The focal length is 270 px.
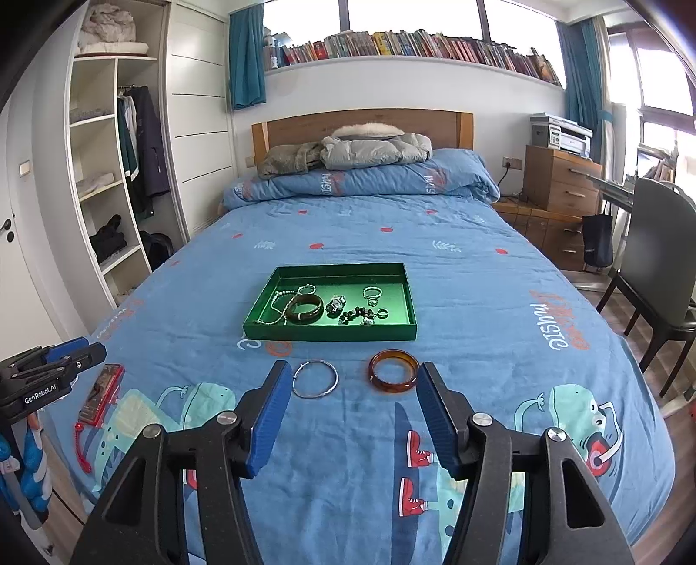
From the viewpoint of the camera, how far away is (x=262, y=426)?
7.5cm

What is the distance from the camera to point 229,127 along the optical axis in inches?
63.23

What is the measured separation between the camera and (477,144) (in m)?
1.53

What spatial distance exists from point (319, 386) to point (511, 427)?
0.905ft

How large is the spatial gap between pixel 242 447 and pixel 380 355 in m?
0.34

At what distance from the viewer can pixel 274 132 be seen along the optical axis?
63.31 inches

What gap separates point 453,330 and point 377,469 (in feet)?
0.90

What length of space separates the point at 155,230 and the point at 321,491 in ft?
5.98

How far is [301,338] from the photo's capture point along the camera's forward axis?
1.453ft

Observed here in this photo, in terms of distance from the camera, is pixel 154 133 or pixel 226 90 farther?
pixel 226 90

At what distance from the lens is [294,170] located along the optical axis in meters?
1.32

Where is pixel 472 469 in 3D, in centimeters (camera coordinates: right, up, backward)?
(3.5, -5.1, -6.1)

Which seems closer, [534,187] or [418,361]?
[418,361]

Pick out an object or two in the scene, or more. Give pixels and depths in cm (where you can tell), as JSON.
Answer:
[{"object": "silver bangle", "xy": [316, 378]}, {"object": "bed", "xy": [500, 391], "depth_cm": 32.7}, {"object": "green tray", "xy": [394, 333], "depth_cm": 42.6}]

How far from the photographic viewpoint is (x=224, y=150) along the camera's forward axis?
1.62 meters

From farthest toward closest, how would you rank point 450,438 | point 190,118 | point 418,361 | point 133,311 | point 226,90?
point 226,90, point 190,118, point 133,311, point 418,361, point 450,438

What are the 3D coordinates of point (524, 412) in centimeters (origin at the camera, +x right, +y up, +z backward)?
(23.3, -15.9, -29.0)

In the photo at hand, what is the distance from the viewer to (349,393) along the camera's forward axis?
35.5 cm
